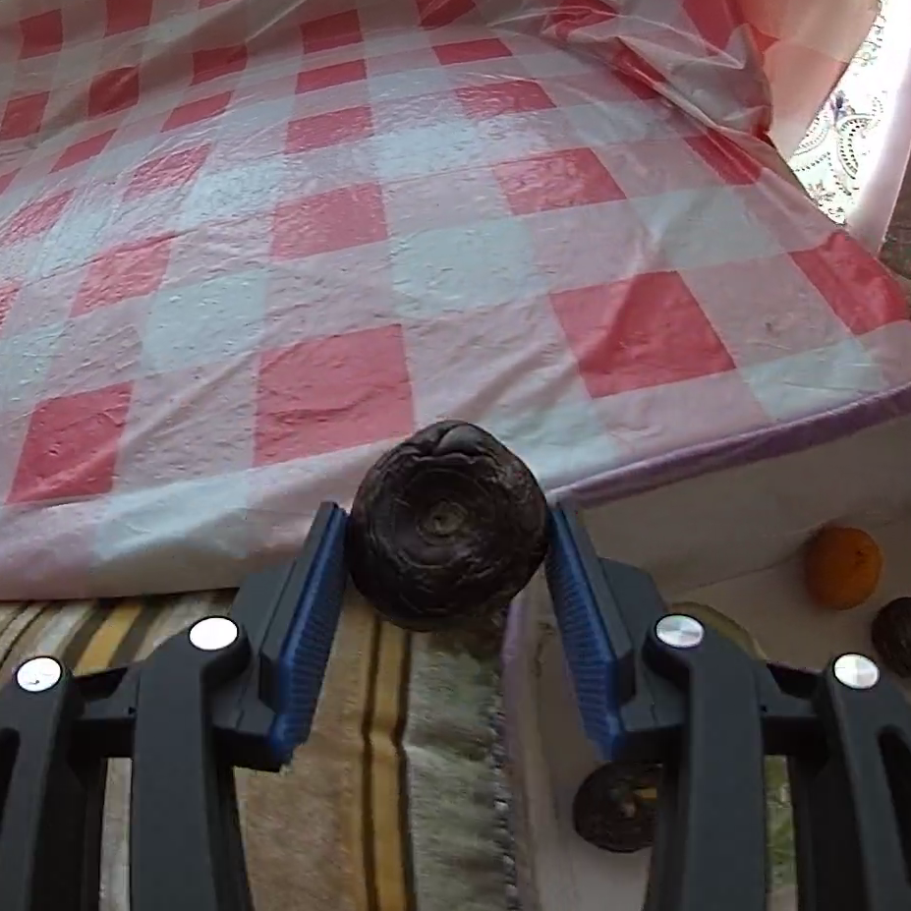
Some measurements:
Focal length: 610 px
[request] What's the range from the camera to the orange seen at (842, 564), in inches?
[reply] 9 in or so.
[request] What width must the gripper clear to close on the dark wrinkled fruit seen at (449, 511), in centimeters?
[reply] Somewhere near 4 cm.
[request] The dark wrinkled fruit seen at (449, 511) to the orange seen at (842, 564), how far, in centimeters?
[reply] Best guess: 21 cm.
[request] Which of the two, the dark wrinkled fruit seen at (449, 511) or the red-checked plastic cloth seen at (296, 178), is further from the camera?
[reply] The red-checked plastic cloth is the farther one.
